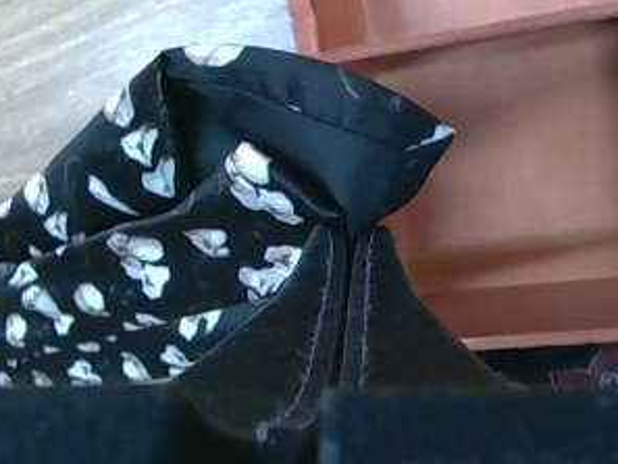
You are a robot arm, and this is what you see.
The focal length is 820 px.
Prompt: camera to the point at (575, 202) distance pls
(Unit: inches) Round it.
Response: 10 inches.

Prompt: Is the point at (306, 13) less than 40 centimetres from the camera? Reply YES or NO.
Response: YES.

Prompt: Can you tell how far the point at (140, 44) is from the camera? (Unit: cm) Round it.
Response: 30 centimetres.

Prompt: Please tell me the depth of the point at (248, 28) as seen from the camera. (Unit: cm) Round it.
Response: 28 centimetres.

